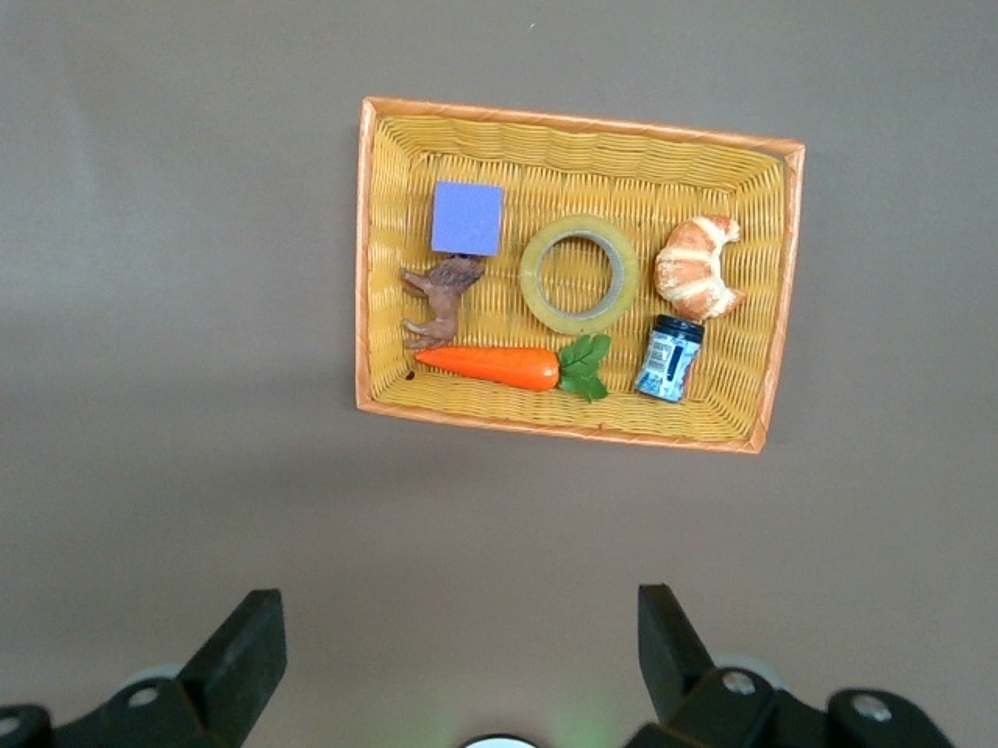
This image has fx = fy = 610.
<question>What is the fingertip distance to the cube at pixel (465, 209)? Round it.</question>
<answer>approx. 43 cm</answer>
